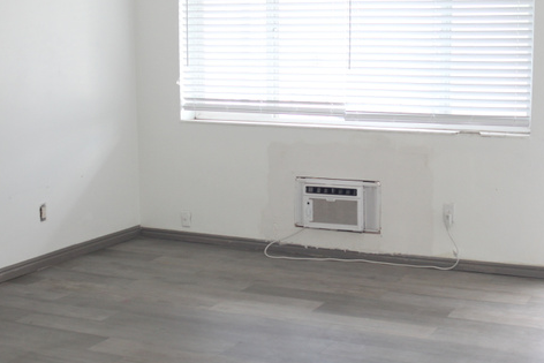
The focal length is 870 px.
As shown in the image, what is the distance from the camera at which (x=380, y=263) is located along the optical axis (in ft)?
18.7

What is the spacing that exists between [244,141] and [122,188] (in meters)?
0.98

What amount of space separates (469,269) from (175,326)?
79.3 inches

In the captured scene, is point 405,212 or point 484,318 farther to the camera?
point 405,212

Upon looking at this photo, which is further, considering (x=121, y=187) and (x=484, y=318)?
(x=121, y=187)

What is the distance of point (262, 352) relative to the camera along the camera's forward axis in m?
4.06

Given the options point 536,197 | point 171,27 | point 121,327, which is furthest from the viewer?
point 171,27

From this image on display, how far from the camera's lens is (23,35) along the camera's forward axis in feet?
17.4

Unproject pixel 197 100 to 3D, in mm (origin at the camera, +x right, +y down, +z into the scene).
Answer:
(-527, -574, 6233)

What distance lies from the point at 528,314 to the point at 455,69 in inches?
64.8

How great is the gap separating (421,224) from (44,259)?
7.93 ft

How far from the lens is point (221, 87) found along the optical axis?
6.15m

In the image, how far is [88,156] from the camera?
19.5 ft

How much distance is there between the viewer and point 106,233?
617cm

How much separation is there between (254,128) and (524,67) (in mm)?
1863

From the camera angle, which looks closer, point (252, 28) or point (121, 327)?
point (121, 327)

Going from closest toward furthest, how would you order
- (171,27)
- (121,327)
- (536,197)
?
(121,327), (536,197), (171,27)

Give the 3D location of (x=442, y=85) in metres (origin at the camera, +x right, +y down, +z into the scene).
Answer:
(1.07, -0.60, 5.48)

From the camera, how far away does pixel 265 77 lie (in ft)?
19.7

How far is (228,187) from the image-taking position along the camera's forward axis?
6.15m

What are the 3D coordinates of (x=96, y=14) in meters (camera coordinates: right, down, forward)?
(-1.18, -1.13, 5.94)

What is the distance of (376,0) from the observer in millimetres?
5570

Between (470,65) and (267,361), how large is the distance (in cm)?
245
